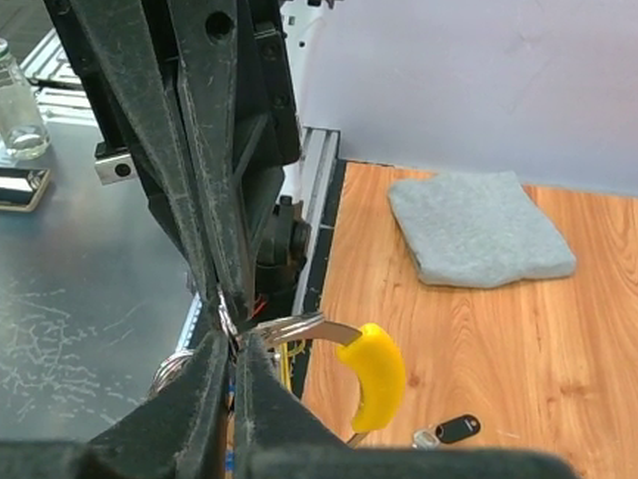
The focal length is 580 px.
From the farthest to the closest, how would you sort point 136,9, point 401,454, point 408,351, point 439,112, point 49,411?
point 439,112
point 408,351
point 49,411
point 136,9
point 401,454

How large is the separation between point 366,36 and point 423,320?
0.383 metres

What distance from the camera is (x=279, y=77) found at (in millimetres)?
200

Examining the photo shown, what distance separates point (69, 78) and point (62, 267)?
0.442 meters

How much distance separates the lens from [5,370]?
23.45 inches

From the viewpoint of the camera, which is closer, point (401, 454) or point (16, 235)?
point (401, 454)

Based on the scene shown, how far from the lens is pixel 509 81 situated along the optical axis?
0.806 metres

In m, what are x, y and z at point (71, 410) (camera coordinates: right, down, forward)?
(-0.260, 0.180, 0.570)

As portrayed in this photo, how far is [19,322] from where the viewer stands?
0.639m

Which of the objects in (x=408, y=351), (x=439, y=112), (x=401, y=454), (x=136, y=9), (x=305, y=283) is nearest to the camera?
(x=401, y=454)

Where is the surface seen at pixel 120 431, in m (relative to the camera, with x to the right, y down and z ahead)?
(-0.029, 0.028, 0.080)

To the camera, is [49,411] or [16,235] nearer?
[49,411]

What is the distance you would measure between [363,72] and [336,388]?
1.464 ft

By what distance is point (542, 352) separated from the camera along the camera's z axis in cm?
66.0

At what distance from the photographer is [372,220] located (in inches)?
31.00

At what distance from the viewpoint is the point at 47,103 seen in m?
0.930

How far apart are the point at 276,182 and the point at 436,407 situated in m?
0.462

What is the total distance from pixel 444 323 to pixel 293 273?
0.184 m

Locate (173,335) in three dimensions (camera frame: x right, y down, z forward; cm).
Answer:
(-16.8, 11.0, 64.2)

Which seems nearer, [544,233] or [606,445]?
[606,445]

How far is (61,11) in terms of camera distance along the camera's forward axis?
0.170m

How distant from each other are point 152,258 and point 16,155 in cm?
30.7

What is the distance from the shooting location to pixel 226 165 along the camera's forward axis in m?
0.157
